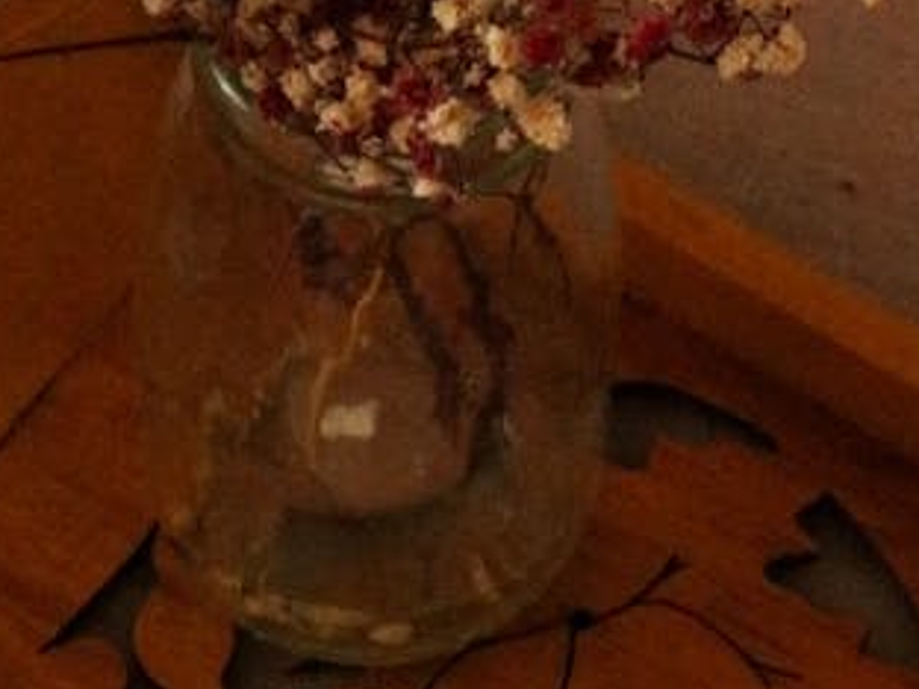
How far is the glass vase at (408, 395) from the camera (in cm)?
69.3
